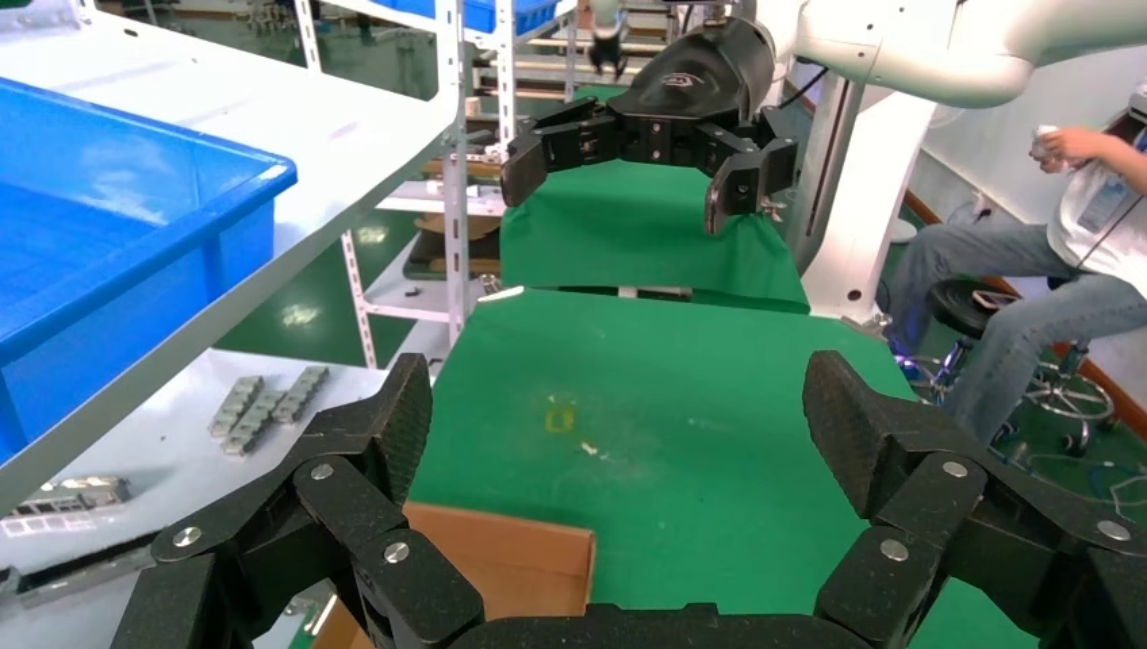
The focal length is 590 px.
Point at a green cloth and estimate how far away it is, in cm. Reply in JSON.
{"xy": [607, 229], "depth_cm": 134.8}
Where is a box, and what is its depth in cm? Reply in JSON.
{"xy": [524, 560], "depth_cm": 50.0}
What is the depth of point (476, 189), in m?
1.552
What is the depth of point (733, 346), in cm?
80.2
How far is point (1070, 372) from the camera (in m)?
2.047
